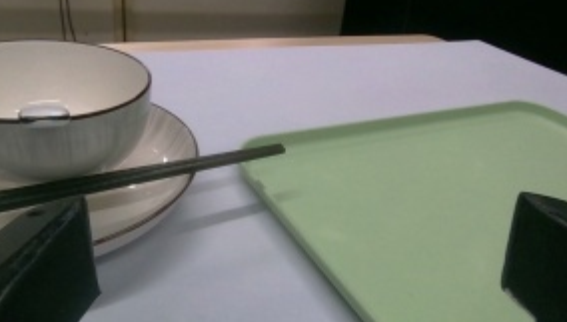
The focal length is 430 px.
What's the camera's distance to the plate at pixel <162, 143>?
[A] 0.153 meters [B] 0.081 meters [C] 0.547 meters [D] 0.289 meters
[D] 0.289 meters
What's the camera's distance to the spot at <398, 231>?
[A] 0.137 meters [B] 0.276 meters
[B] 0.276 meters
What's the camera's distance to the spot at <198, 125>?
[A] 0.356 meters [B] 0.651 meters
[A] 0.356 meters
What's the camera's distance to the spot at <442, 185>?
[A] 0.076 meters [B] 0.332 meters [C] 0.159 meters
[B] 0.332 meters
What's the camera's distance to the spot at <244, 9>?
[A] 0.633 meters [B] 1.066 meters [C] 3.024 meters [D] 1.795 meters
[D] 1.795 meters
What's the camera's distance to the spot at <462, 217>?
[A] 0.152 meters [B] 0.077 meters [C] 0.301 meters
[C] 0.301 meters
